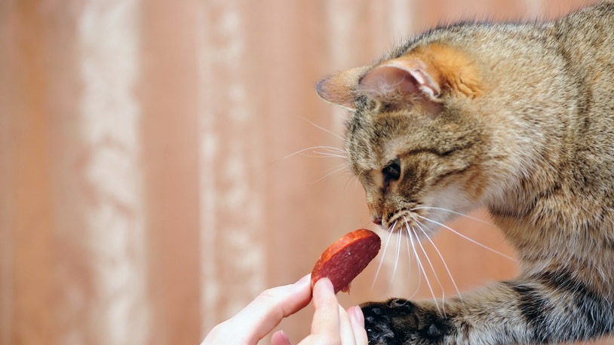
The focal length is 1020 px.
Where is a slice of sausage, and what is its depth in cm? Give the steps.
Position in the image: (347, 258)
Endpoints: (311, 287), (376, 233)
Size in pixels = sqrt((376 - 311)**2 + (287 - 233)**2) = 85 px
True size ~ 4.0 cm
Depth = focal length * true size / size in pixels = 1020 * 4.0 / 85 = 48.0 cm
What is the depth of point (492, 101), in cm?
51.5
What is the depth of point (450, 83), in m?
0.512
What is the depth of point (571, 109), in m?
0.500
